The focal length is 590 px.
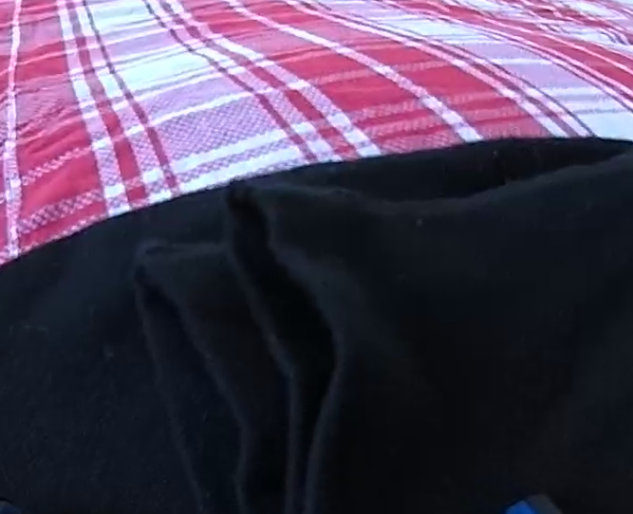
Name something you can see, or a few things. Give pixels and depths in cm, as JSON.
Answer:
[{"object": "bed", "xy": [181, 67], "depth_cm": 27.3}]

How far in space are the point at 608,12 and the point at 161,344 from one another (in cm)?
63.7

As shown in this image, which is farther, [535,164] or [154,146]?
[154,146]

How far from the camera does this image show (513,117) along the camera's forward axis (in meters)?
0.217

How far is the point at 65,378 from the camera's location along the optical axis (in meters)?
0.113

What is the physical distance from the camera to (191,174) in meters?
0.188

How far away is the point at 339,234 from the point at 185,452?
53 mm

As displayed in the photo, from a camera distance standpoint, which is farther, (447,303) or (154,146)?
(154,146)

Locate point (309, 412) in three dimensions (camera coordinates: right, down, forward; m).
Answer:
(-0.001, 0.027, 0.098)

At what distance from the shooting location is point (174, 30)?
346mm

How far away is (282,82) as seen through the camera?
0.236 meters

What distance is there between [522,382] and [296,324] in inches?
1.91

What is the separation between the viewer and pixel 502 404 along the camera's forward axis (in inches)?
4.30

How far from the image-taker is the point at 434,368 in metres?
0.107

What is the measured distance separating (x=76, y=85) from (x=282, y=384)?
0.782ft

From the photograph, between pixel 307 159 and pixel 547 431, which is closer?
pixel 547 431

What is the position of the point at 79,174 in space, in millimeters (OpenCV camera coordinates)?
(-86, -32, 199)

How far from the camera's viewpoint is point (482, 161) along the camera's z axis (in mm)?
157
